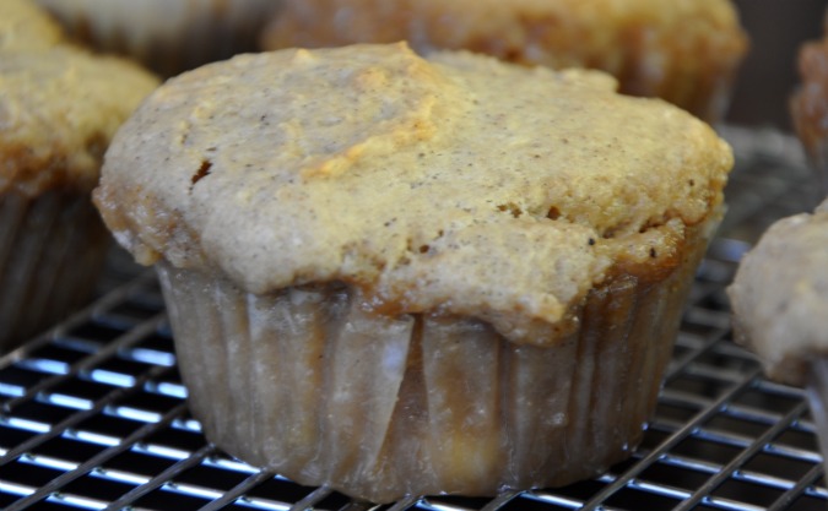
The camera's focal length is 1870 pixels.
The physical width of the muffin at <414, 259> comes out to 7.1 cm.
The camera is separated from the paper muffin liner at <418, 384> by 22.6 cm.
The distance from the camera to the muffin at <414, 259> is 21.6 cm.
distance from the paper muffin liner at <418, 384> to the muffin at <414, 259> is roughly 1.8 cm
